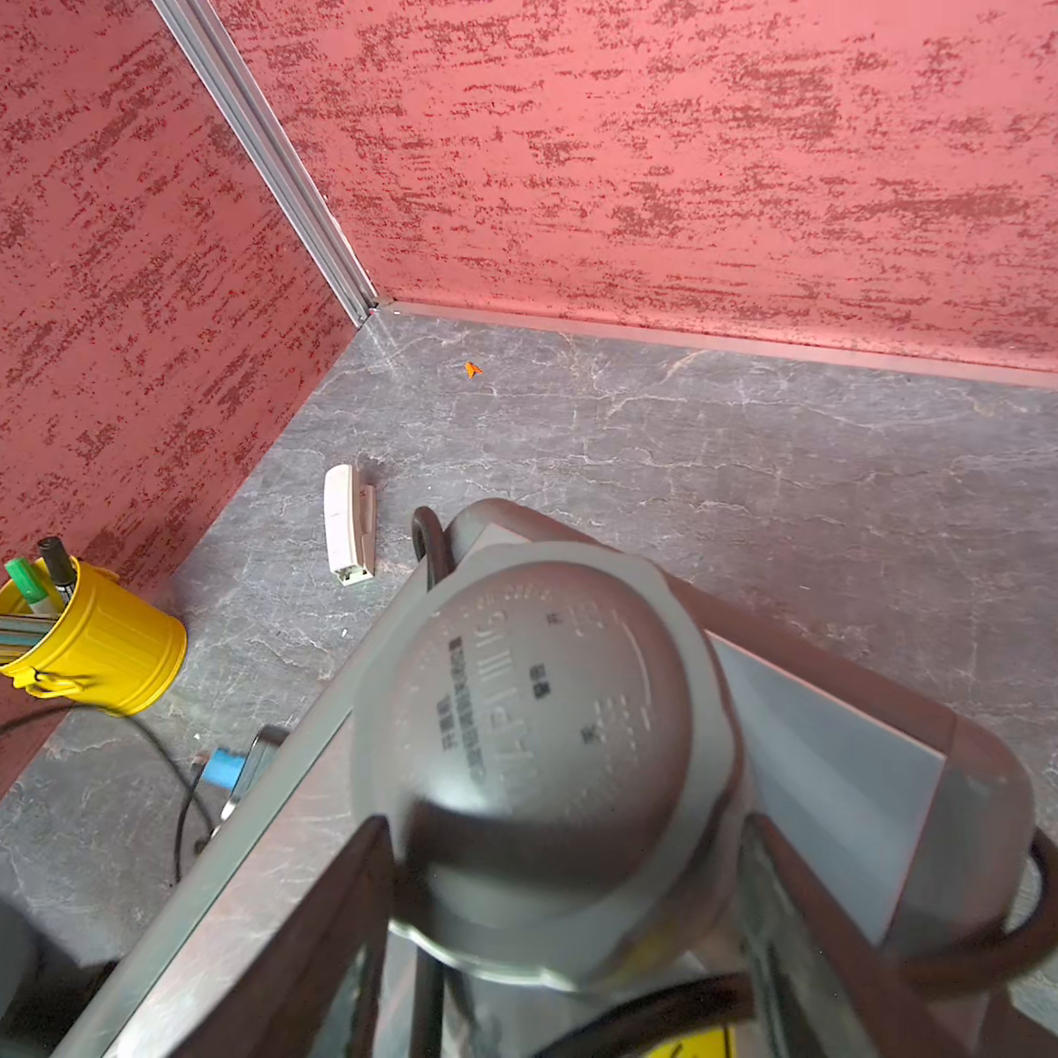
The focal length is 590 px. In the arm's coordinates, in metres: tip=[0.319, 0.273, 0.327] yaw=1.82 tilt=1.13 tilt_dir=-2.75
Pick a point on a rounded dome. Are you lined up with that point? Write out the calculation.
Rounded dome: at (548, 759)
Going straight down, the gripper lands at: (561, 856)
Gap right in the image ≈ 0.003 m
Gap up in the image ≈ 0.008 m
Image right, in the arm's axes = (cos(yaw), sin(yaw)) = (cos(1.82), sin(1.82)) = (-0.247, 0.969)
Image up, in the arm's axes = (-sin(yaw), cos(yaw)) = (-0.969, -0.247)
Move = gap right × image right + gap up × image up = 0.003 × (-0.247, 0.969) + 0.008 × (-0.969, -0.247) = (-0.008, 0.001) m
New position = tip + move = (0.319, 0.273) + (-0.008, 0.001) = (0.311, 0.274) m
Length of the move = √((-0.008)² + 0.001²) = 0.008 m
Lined up (within 0.02 m)? 0.008 < 0.02, so yes
